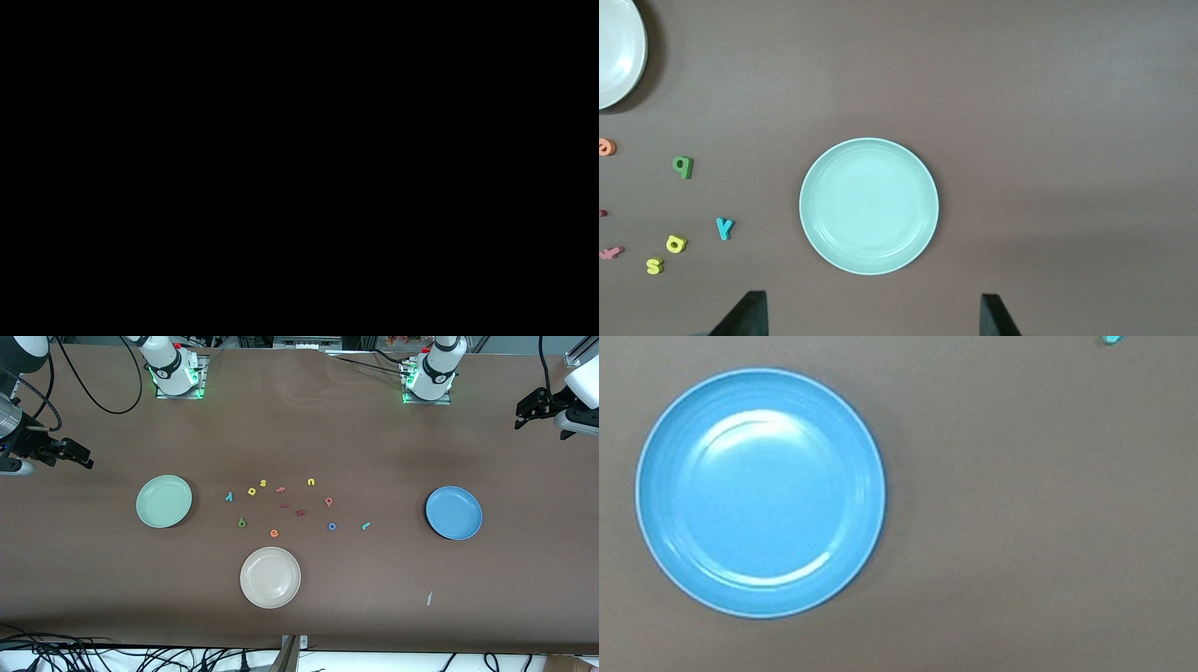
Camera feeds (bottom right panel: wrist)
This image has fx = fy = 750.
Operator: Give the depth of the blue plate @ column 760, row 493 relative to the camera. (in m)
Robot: 0.610 m.
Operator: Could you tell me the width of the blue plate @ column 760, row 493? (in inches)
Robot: 7.8 in.
